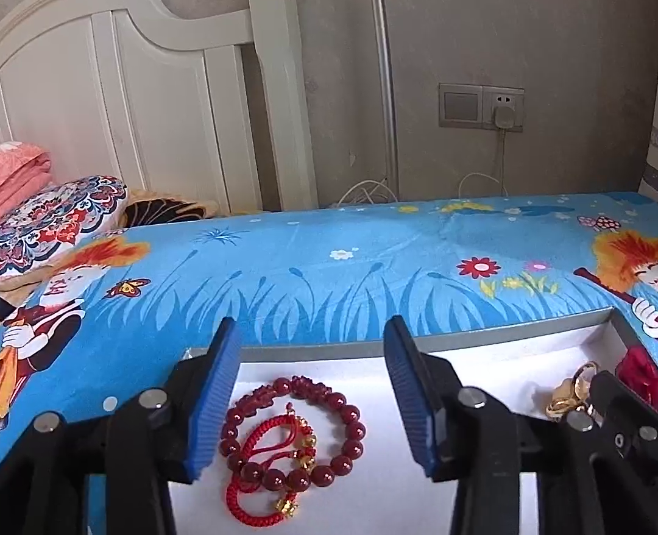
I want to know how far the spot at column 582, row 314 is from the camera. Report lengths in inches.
8.2 in
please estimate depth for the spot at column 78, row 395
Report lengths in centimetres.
22.5 cm
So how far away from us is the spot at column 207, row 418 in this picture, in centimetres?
7.7 cm
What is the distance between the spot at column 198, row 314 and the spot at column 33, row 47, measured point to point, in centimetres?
107.5 cm
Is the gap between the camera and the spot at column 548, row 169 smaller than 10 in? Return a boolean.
False
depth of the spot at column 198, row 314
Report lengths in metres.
0.301 m
